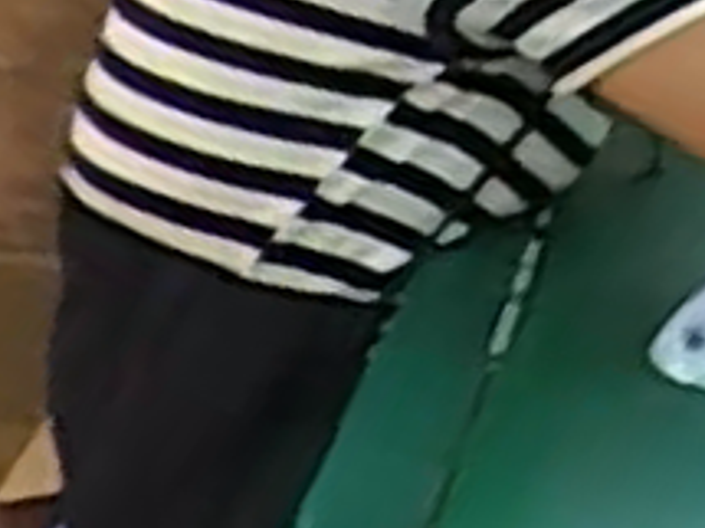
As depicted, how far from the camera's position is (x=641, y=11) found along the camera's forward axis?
0.945m

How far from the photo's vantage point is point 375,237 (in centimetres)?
103.1

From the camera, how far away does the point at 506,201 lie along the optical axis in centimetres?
104.2

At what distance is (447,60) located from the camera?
0.987 meters

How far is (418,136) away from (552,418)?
0.541ft

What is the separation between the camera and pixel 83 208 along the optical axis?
108.0 cm

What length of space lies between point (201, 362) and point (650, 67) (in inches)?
10.87

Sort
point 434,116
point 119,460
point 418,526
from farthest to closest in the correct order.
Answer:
point 119,460 > point 434,116 > point 418,526

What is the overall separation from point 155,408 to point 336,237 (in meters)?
0.143

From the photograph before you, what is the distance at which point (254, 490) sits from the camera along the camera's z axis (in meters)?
1.084

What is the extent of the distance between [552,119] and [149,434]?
0.882 feet

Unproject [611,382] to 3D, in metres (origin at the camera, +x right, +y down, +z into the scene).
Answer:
(0.115, 0.052, 0.965)

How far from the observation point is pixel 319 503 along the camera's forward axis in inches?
31.87

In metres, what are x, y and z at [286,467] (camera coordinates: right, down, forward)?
(-0.032, 0.099, 1.068)

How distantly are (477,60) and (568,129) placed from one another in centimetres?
5.8

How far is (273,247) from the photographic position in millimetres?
1034

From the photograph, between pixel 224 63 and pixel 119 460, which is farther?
pixel 119 460

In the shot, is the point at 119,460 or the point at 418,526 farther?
the point at 119,460

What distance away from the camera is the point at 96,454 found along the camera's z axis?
1129 millimetres

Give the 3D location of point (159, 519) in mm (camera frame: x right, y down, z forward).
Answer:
(-99, 131, 1118)

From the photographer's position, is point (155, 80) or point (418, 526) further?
point (155, 80)

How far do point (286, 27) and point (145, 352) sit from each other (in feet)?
0.652

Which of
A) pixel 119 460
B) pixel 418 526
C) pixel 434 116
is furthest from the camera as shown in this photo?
pixel 119 460
